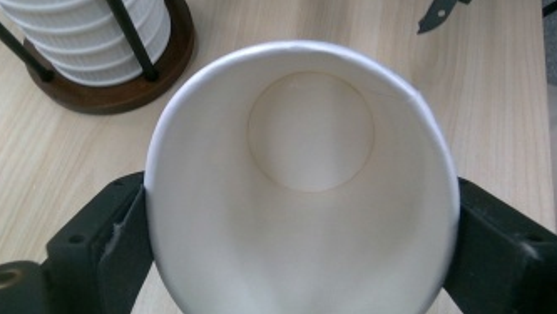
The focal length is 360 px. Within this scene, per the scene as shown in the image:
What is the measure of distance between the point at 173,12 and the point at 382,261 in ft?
0.67

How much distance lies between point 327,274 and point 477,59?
0.21 m

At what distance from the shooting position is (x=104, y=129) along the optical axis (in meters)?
0.21

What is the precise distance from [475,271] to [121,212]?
0.08 meters

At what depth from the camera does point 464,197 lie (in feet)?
0.28

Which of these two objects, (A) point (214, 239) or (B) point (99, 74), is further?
(B) point (99, 74)

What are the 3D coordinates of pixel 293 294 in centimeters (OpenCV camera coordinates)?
(0.4, 3.9, 10.1)

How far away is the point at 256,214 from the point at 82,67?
0.450ft

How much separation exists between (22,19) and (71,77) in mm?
50

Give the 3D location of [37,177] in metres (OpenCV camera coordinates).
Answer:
(-0.139, 0.012, 0.198)

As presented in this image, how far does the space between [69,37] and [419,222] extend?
0.17 m

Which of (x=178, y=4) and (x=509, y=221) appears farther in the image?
(x=178, y=4)

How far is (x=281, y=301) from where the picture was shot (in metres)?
0.10

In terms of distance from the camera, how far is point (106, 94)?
0.21 metres

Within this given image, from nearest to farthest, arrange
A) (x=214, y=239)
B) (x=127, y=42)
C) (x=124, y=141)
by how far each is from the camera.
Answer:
(x=214, y=239), (x=127, y=42), (x=124, y=141)

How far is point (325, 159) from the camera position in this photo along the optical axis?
0.492 feet

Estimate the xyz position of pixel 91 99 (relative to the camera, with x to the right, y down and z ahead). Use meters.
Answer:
(-0.111, -0.034, 0.208)

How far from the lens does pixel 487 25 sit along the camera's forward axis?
26.0 cm

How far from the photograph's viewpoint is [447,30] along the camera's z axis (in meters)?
0.26

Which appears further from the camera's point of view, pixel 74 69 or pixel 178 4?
pixel 178 4

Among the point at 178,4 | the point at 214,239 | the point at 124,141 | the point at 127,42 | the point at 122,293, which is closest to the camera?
the point at 122,293

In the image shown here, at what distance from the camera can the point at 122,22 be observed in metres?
0.17

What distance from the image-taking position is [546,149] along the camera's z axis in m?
0.22
